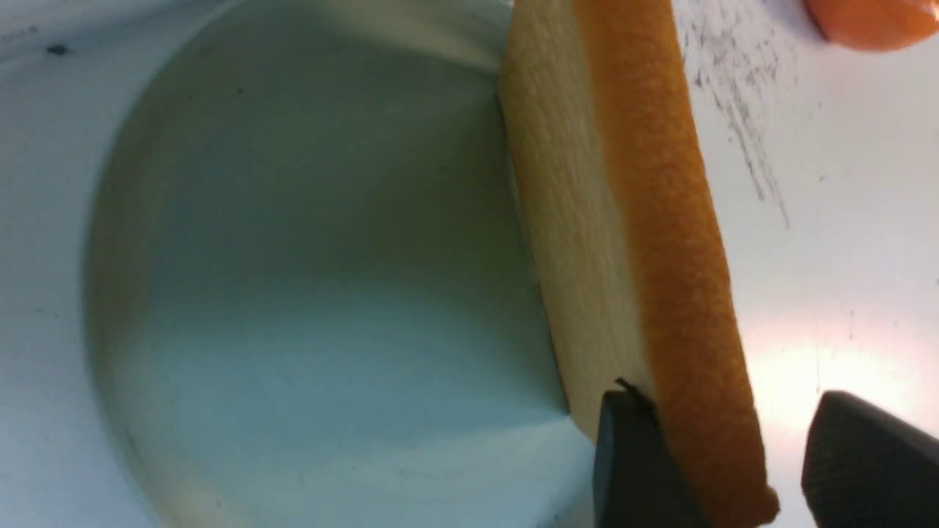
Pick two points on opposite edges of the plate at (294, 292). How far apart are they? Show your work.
Real span ≈ 11.1 cm
Opposite edges: (84, 264), (529, 264)
Span in the image = 529 − 84 = 445 px
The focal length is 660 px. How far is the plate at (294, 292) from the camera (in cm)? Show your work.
Distance from the camera = focal length × real span / span in the image = 660 × 11.1 / 445 = 16.5 cm
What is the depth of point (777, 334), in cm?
28.9
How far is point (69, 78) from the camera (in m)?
0.14
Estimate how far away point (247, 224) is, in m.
0.15
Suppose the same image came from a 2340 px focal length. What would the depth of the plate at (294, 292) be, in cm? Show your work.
Distance from the camera = focal length × real span / span in the image = 2340 × 11.1 / 445 = 58.4 cm
